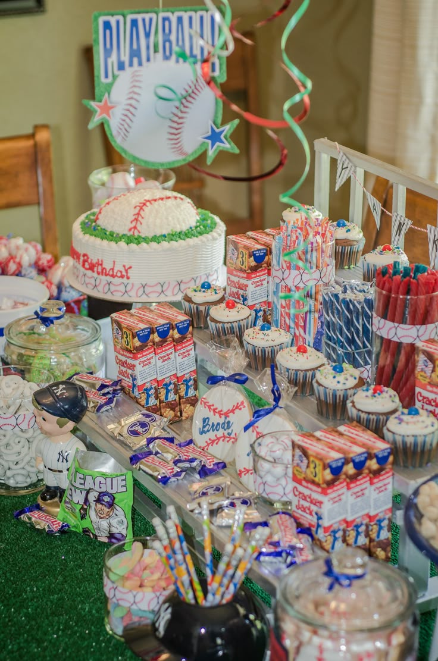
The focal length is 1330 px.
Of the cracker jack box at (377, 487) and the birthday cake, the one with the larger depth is the birthday cake.
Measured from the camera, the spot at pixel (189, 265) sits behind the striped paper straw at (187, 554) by 1.7 feet.
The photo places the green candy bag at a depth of 5.3 feet.
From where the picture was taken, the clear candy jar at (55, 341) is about 6.1 feet away.
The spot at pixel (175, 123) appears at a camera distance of 6.1 feet.
